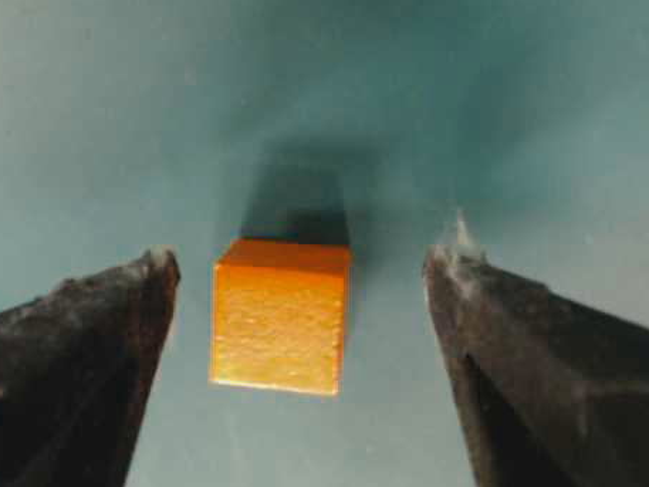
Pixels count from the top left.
What's the straight distance from the block at column 280, row 315 over to the spot at pixel column 644, row 403 (meters)? Round it. Answer in JSON.
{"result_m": 0.10}
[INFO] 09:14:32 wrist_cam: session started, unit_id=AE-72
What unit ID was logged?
The logged unit ID was AE-72.
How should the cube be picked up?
Center it, then grip opposite sides
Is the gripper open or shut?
Open
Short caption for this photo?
Gripper view of a tabletop task
